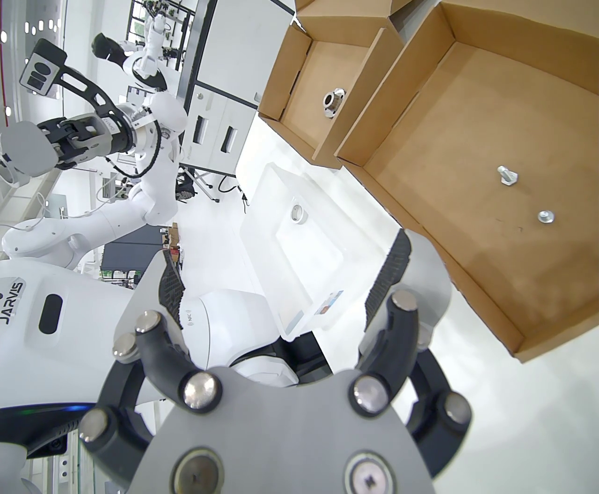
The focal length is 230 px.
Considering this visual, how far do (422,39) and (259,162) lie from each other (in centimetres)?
52.2

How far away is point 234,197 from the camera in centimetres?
253.3

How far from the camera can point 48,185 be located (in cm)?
446.8

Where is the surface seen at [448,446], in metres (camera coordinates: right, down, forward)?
(0.043, 0.055, 0.054)

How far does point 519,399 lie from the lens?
198 millimetres

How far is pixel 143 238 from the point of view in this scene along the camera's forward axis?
398.7 centimetres

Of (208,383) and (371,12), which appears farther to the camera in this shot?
(371,12)

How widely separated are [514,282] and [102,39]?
2682 mm

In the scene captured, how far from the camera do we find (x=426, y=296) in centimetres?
7.5

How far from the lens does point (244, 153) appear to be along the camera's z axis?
31.42 inches

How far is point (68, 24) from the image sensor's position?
364.5 centimetres

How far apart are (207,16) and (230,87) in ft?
0.754

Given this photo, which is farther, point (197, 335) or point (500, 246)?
point (197, 335)

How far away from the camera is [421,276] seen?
7.7cm

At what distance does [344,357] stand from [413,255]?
37.1cm

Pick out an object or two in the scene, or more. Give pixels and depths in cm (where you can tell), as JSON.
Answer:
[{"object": "large brown cardboard box", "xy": [469, 261], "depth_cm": 24.7}, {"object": "clear plastic tray", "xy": [305, 277]}, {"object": "smaller brown cardboard box", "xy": [286, 74], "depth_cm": 55.0}]

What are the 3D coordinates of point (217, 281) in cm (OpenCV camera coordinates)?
(-85.7, 50.3, 270.5)

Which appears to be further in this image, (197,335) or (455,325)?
(197,335)
